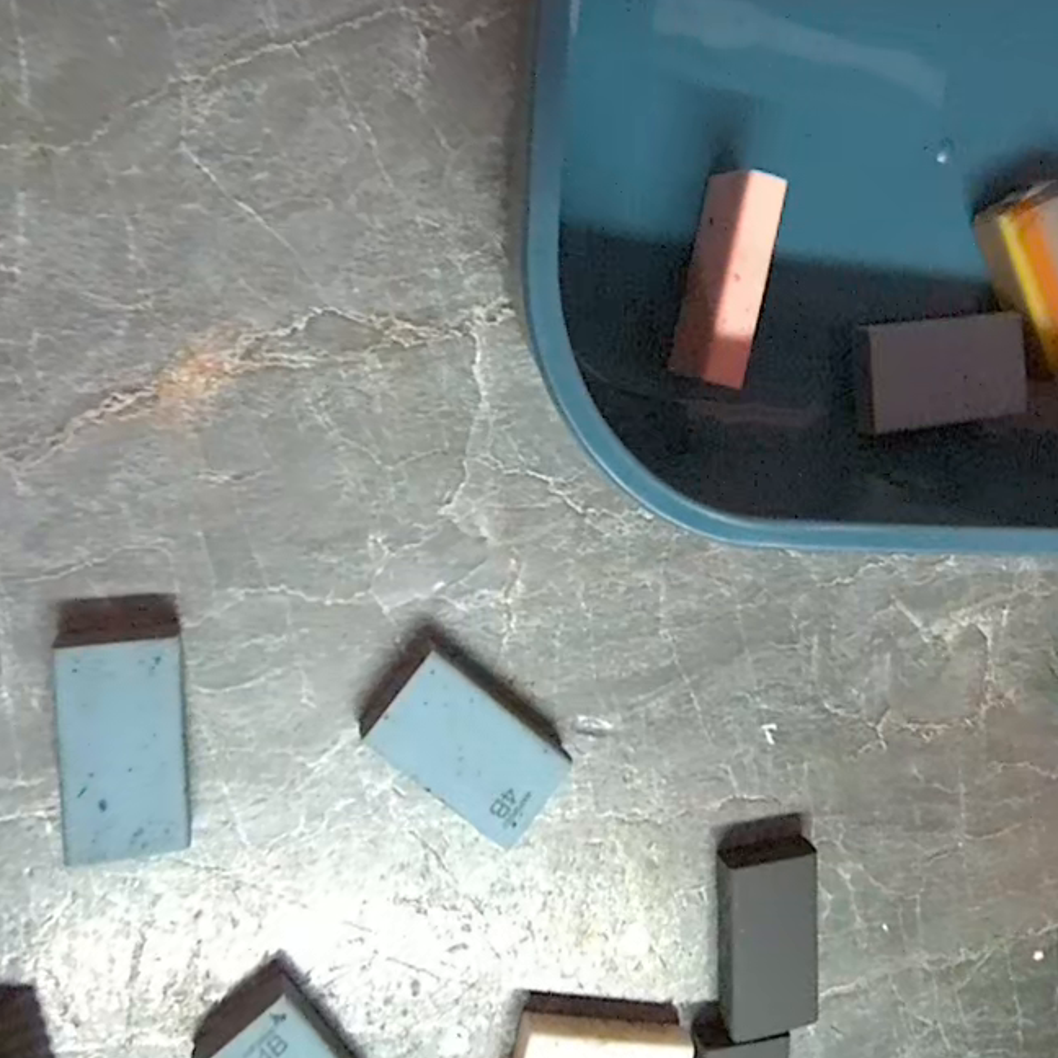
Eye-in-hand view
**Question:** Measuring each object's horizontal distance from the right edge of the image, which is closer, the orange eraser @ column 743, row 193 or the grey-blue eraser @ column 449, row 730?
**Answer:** the orange eraser

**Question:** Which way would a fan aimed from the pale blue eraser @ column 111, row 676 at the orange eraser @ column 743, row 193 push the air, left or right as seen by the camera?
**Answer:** right

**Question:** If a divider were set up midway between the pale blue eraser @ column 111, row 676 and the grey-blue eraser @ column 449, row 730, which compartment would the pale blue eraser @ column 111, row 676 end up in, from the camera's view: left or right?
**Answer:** left

